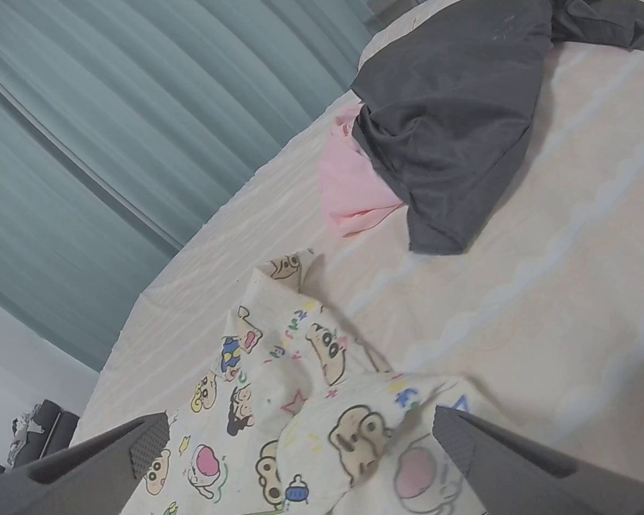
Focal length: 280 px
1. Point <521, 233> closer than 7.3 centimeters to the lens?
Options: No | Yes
No
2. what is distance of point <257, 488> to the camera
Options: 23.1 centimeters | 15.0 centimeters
15.0 centimeters
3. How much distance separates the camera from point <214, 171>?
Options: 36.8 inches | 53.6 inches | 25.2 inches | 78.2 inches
53.6 inches
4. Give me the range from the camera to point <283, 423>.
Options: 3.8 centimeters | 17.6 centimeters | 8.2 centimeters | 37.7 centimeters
17.6 centimeters
